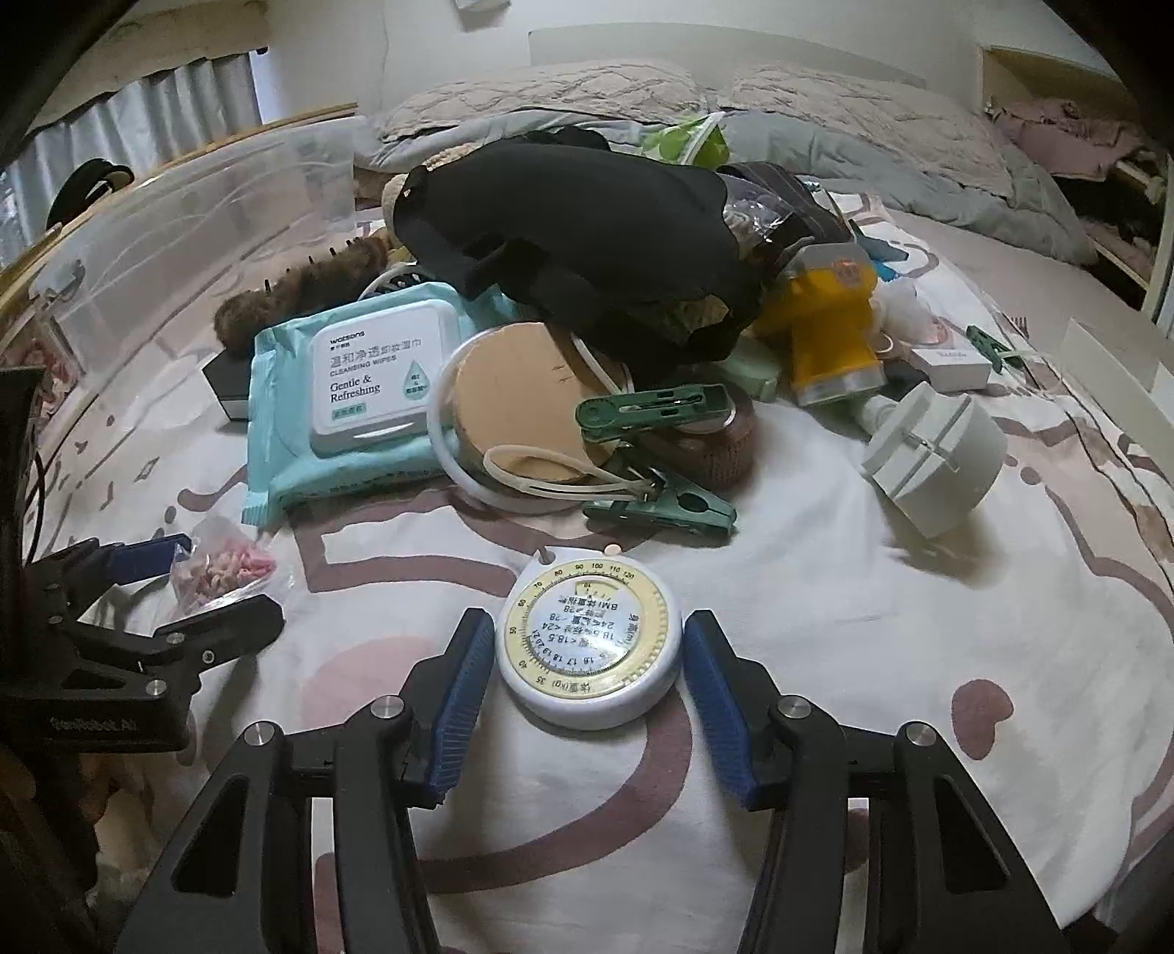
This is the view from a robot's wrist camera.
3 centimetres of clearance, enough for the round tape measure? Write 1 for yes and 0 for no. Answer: 0
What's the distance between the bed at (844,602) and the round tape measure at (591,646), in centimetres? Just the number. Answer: 8.0
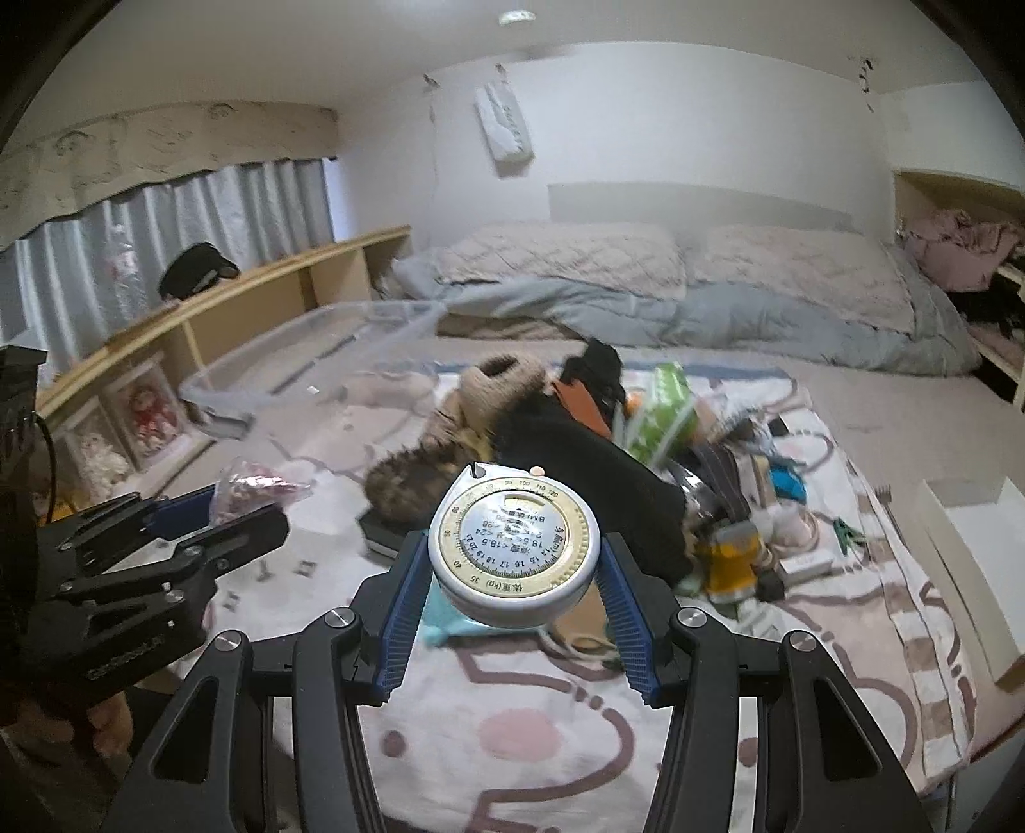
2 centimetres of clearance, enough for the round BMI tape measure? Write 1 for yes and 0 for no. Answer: 0
